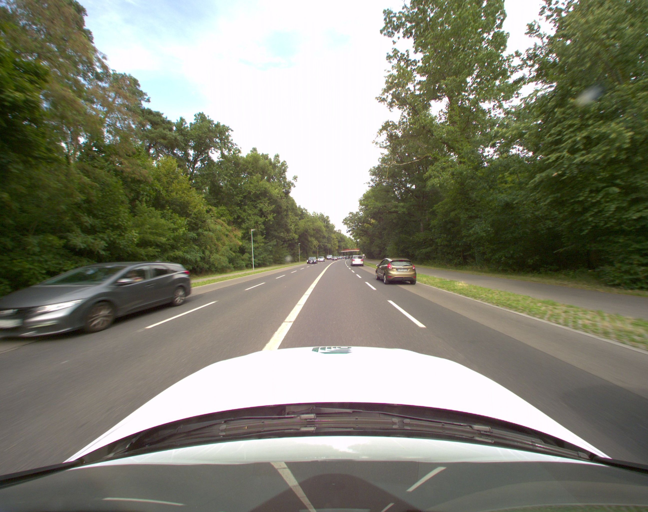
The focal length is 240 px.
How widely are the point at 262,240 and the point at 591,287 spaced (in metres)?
36.9

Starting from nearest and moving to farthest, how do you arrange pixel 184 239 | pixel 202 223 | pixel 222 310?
pixel 222 310, pixel 184 239, pixel 202 223

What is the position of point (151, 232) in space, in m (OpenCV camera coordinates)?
(-12.67, -1.58, 17.39)

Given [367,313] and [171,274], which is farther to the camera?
[171,274]

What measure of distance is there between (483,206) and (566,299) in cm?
1506

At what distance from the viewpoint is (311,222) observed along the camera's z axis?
72.6 m

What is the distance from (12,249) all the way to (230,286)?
929 cm

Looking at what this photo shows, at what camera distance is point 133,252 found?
15.1 m

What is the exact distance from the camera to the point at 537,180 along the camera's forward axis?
9773 mm

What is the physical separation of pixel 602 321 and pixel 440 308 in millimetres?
3284

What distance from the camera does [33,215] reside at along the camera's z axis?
12939 mm

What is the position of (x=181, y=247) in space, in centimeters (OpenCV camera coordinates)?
(-1228, -57, 2022)

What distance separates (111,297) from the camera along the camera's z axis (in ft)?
19.1

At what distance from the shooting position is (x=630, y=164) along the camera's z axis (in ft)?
30.0

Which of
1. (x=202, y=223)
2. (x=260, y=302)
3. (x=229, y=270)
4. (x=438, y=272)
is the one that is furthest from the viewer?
(x=229, y=270)

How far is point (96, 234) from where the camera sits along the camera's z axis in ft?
46.1

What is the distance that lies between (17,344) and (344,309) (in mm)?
6640

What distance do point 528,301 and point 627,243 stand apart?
17.0 feet

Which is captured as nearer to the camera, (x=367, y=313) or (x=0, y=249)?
(x=367, y=313)

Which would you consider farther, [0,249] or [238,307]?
[0,249]

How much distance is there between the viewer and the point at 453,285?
11.7 metres

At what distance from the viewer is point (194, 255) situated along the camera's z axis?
21.7 metres

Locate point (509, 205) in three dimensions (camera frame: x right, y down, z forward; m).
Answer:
(12.95, -3.49, 17.36)
